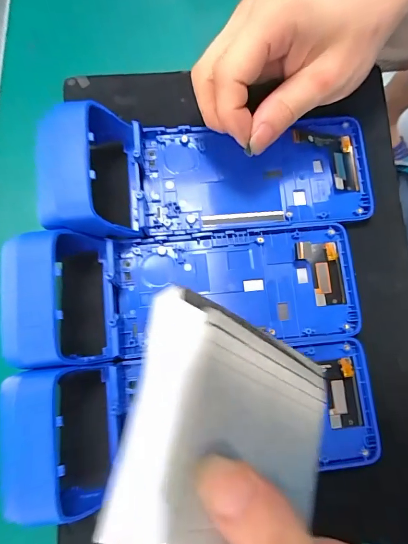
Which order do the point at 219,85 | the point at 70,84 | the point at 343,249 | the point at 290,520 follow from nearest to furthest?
the point at 290,520, the point at 219,85, the point at 343,249, the point at 70,84

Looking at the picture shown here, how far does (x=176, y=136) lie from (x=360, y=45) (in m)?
0.127

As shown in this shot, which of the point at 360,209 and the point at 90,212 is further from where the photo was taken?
the point at 360,209

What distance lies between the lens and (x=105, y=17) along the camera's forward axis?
0.365 meters

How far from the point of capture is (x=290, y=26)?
194 mm

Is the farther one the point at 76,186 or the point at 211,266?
the point at 211,266

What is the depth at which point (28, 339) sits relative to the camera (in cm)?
20.1

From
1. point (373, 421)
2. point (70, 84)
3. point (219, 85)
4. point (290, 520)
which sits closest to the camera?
point (290, 520)

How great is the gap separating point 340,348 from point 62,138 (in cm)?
22.4

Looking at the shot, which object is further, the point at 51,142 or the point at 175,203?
the point at 175,203

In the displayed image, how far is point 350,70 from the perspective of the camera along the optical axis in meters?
0.212

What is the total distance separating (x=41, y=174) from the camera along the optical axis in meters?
0.228

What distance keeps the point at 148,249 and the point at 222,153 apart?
0.298 feet

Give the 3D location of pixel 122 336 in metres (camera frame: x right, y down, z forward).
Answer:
(-0.055, 0.045, 0.239)

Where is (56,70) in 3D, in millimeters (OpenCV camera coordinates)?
(-149, -199, 374)

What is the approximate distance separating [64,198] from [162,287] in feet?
0.273

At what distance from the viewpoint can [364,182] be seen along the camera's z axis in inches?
10.47

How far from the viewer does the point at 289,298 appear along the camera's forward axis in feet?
0.809

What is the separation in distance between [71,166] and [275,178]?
0.461 feet

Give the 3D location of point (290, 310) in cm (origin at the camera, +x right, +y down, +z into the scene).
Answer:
(5.9, 2.9, 24.4)

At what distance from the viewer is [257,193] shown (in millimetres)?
265

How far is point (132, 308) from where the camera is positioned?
0.245m

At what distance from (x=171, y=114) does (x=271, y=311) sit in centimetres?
16.9
